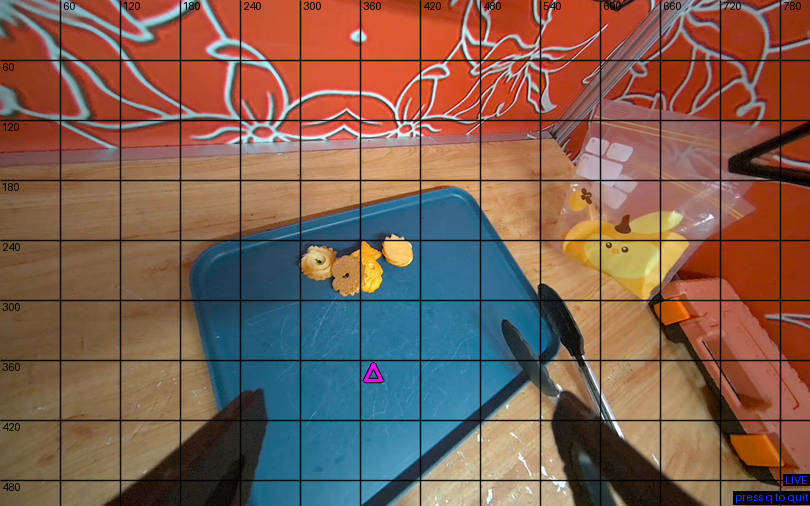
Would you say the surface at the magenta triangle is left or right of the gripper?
Left.

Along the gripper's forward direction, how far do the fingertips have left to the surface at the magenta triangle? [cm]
I'd say 13.9 centimetres.

